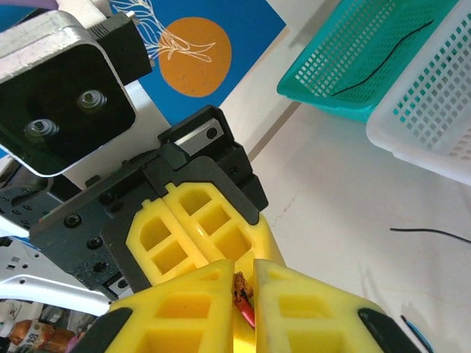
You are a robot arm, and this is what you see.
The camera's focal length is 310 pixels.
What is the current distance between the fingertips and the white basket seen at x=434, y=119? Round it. 39 cm
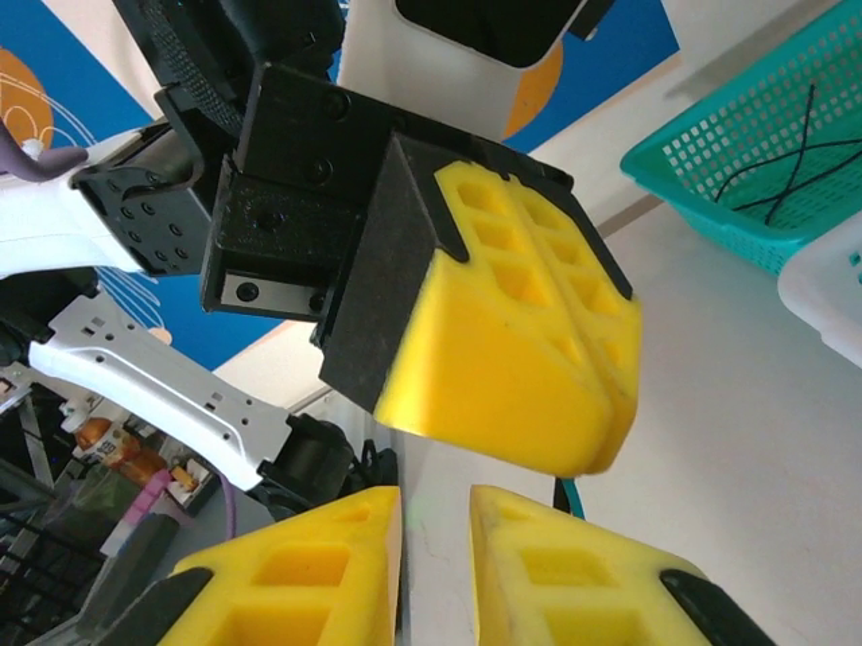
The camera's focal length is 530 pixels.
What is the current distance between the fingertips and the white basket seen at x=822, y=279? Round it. 32 cm
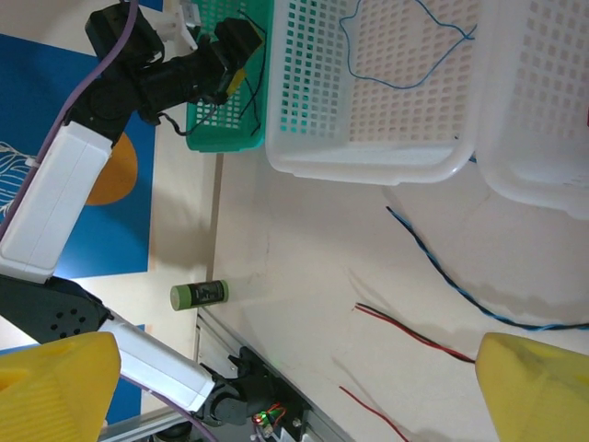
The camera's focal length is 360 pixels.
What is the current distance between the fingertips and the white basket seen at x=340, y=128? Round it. 42 cm
